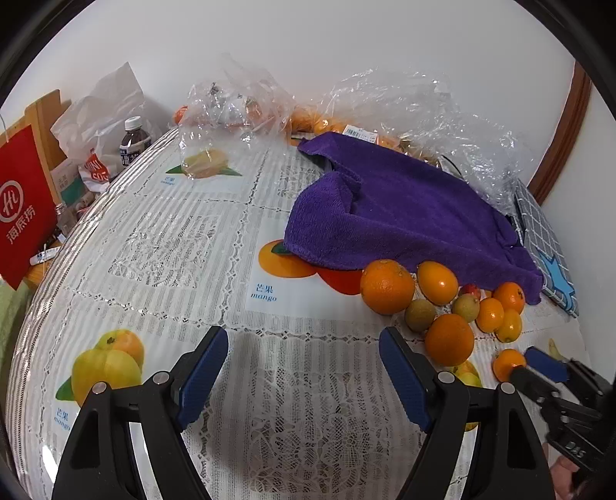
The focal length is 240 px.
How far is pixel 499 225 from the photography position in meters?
0.298

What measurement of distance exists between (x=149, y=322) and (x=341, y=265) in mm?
145

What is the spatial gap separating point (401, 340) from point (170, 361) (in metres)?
0.125

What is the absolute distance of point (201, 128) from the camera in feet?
0.755

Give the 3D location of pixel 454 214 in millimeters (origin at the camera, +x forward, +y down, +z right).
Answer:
(298, -79, 225)

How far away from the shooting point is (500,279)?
0.206 metres

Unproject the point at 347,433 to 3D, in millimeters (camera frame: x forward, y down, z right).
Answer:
(107, 93, 24)

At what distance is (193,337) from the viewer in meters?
0.127

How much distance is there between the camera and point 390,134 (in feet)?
1.227

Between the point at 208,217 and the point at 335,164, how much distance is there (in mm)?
140

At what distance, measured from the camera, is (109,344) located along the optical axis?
106mm

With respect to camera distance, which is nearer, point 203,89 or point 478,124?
point 203,89

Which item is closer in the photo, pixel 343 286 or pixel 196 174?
pixel 343 286

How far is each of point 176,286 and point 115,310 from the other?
0.164 feet

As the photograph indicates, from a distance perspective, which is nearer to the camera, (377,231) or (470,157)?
(377,231)

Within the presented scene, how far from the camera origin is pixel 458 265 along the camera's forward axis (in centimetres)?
19.1

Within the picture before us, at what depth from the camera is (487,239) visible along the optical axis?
0.282 meters

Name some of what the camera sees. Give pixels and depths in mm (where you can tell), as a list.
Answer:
- bottle (133, 140): 269 mm
- red paper bag (23, 212)
